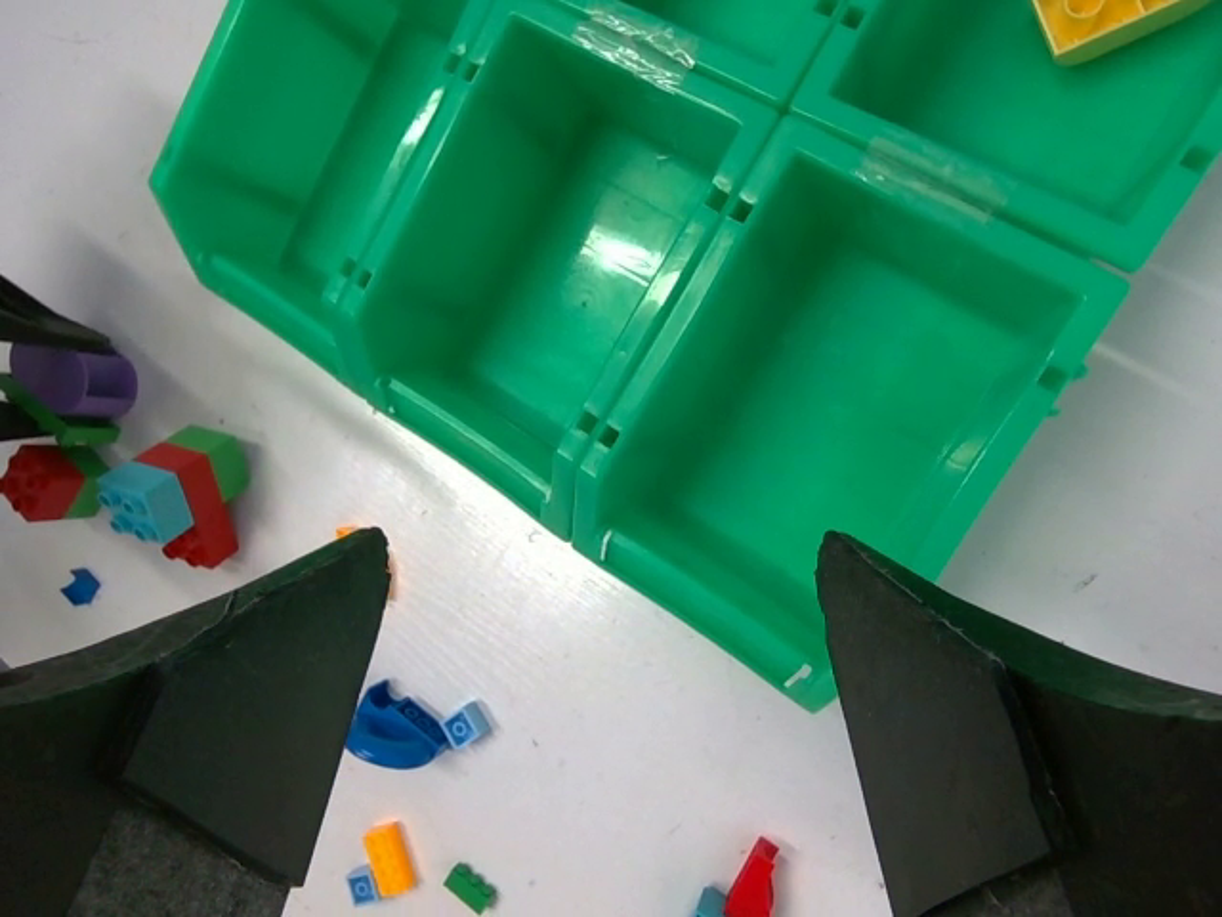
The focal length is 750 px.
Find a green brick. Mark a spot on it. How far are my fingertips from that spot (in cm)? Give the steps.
Where the fingertips would meet: at (599, 548), depth ≈ 14.9 cm
Green brick: at (222, 447), depth ≈ 39.1 cm
Forward = object depth - fingertip depth = 39.1 - 14.9 = 24.2 cm
Right of the fingertips ≈ -20.7 cm
Down from the fingertips ≈ -2.2 cm
Straight-line distance = √(forward² + right² + down²) = √(24.2² + (-20.7)² + (-2.2)²) = 31.9 cm
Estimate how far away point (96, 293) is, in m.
0.447
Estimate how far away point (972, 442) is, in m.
0.249
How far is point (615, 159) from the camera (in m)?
0.348
